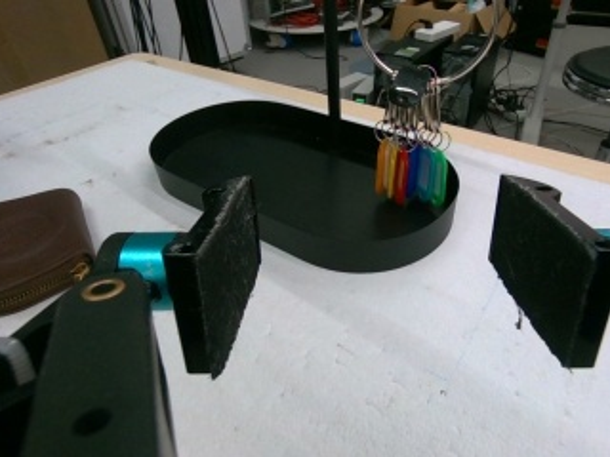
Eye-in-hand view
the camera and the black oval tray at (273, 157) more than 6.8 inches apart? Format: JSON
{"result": true}
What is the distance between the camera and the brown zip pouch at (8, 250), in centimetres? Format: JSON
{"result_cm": 30.0}
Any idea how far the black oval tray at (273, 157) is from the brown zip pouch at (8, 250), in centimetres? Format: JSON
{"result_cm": 22.4}
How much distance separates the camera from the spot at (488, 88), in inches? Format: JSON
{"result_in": 71.8}
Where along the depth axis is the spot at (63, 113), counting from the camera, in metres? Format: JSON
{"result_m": 0.550}
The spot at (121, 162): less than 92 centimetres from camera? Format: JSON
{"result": true}
